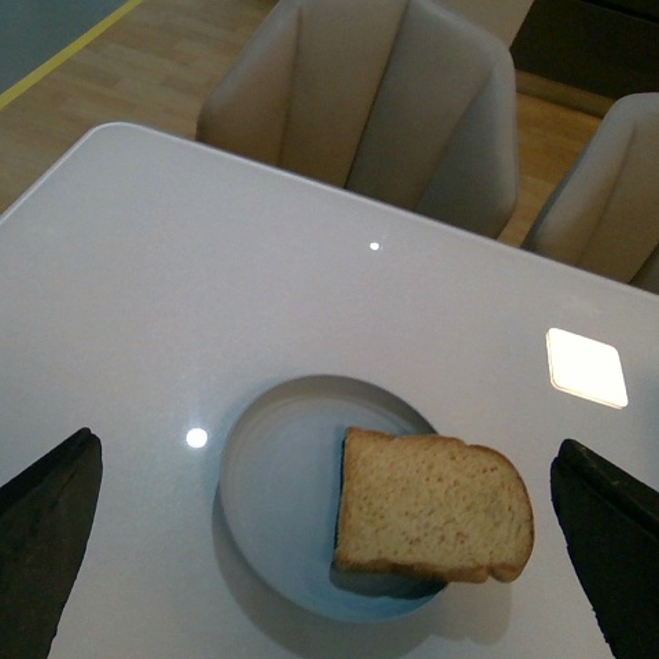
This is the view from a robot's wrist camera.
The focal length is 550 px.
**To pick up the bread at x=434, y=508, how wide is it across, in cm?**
around 13.5 centimetres

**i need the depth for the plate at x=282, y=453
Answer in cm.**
around 44.0 centimetres

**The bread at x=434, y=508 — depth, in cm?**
around 39.4 centimetres

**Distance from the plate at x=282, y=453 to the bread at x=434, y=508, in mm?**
around 122 millimetres

